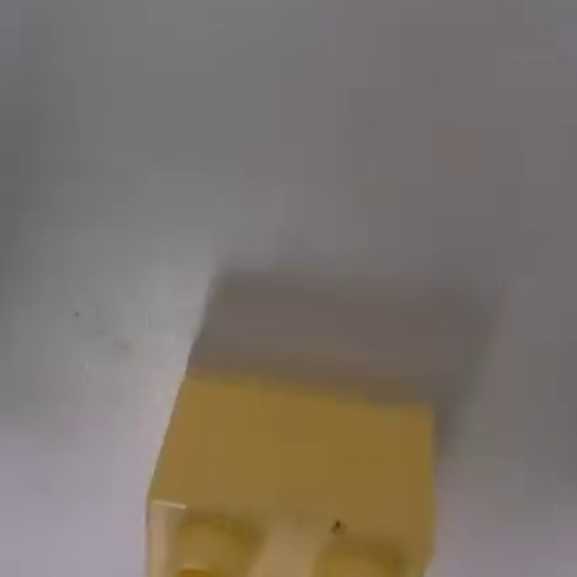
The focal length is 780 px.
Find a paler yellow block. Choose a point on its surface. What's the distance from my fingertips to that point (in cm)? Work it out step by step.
Where the fingertips would meet: at (280, 506), depth ≈ 9.5 cm
Paler yellow block: at (293, 494), depth ≈ 8.4 cm
Ahead = object depth − fingertip depth = 8.4 − 9.5 = -1.1 cm
Right of the fingertips ≈ 0.1 cm
Down from the fingertips ≈ -0.5 cm
Total distance = √(ahead² + right² + down²) = √((-1.1)² + 0.1² + (-0.5)²) = 1.2 cm
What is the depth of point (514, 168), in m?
0.08
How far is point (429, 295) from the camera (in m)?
0.09
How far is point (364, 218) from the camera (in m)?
0.08
